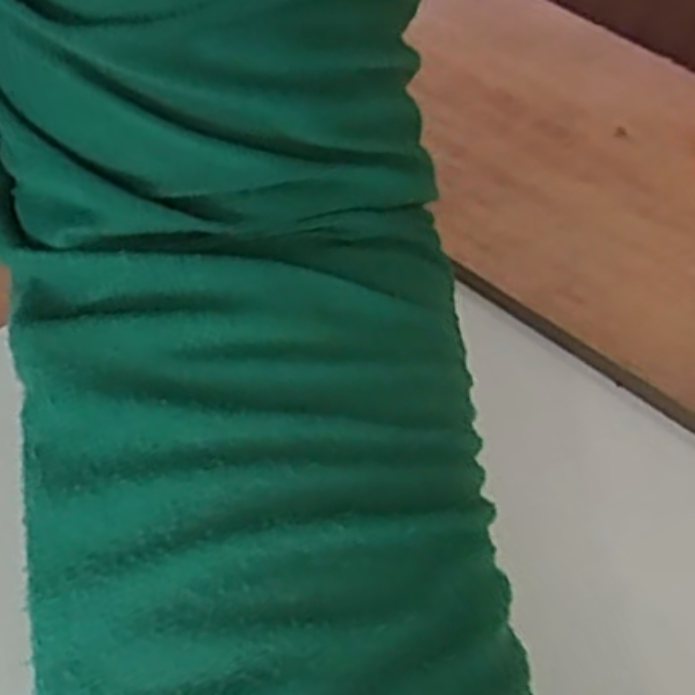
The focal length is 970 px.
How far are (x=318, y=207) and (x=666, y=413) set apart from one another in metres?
0.138

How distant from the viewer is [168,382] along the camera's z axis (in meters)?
0.195

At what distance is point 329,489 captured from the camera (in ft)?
0.605

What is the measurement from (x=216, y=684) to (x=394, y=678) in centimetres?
3.0

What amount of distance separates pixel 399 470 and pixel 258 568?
35 mm

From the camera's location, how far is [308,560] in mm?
177

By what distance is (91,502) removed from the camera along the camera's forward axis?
19.0 cm

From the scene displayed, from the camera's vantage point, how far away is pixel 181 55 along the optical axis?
187 mm

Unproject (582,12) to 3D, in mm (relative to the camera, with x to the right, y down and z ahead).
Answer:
(114, -163, 460)

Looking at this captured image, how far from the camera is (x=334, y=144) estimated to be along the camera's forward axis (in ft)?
0.691

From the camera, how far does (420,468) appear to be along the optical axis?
0.196 metres

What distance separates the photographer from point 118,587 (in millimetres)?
182

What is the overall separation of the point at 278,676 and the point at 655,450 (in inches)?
6.31

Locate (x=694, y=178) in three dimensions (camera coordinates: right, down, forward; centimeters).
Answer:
(14.0, -6.9, 38.8)

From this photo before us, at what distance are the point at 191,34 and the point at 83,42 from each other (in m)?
0.021

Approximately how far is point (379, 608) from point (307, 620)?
0.013 metres

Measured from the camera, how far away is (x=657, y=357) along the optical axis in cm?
34.2

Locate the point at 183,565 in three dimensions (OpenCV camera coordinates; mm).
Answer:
(-29, 38, 177)
